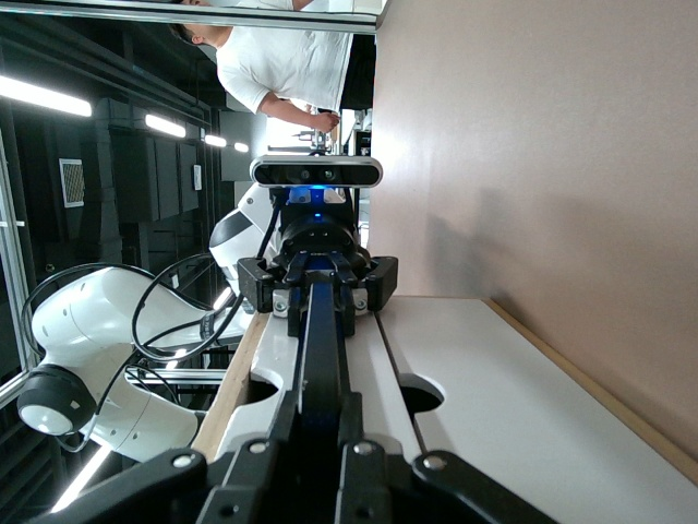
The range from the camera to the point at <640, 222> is 20.6cm.
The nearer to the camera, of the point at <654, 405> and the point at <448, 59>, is the point at <654, 405>.
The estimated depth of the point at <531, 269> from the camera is 31.2cm.
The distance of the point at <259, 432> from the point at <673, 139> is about 22.2cm.
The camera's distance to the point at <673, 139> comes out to 18.7cm.
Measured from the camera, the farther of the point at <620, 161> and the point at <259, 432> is the point at <620, 161>.
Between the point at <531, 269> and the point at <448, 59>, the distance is 33.5cm.
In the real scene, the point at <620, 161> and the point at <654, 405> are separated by 12.3cm, point to point.
